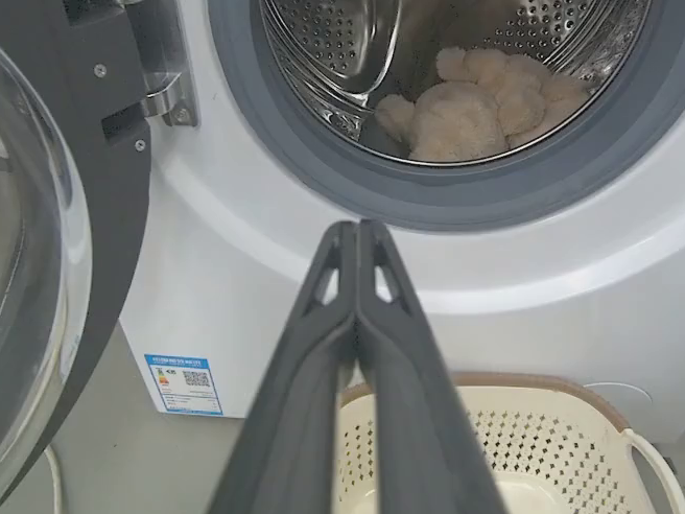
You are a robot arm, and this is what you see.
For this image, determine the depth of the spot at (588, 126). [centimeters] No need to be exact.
I'd estimate 40 centimeters.
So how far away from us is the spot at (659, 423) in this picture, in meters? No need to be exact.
0.56 meters, roughly.
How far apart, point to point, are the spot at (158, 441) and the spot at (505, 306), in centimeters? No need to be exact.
approx 44 centimeters
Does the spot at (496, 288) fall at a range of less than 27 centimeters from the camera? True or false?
False.
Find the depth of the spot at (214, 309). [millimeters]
The camera is 499 millimeters from the spot at (214, 309).
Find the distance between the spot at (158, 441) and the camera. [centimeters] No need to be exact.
Its depth is about 64 centimeters.
